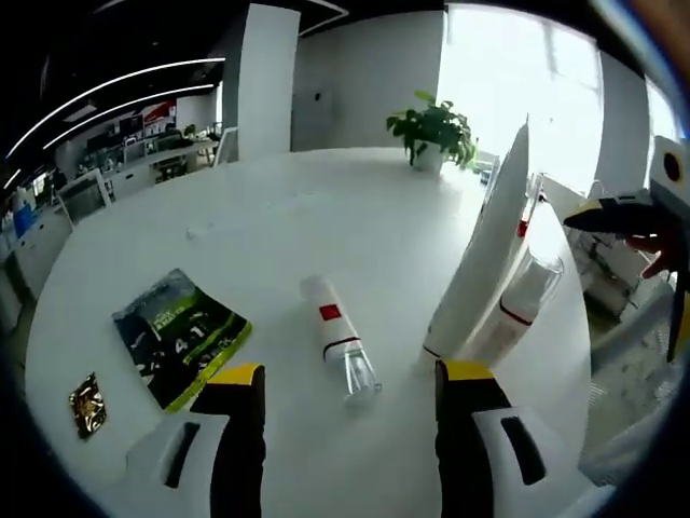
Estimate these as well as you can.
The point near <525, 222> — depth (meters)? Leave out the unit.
0.124

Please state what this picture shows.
The picture shows a white table in an office, with white tubes, a dark and green packet, a small gold wrapper and a potted plant on it, seen from above a pair of gripper fingers.

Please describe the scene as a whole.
A wide-angle view shows a large white table in an office, with two black and yellow gripper fingers reaching in from the bottom edge. Packets lie on the left, white tubes with clear ends lie towards the middle and right, and a leafy potted plant stands at the far side. Bright windows are visible behind the table on the right, while strip lights hang from a dark ceiling on the left.

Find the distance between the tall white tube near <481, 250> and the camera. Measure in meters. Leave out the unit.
0.096

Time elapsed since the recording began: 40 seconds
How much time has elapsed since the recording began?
The elapsed time is 40 seconds.

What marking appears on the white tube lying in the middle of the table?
The tube bears a red square on its white body.

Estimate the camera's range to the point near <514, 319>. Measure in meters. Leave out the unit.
0.113

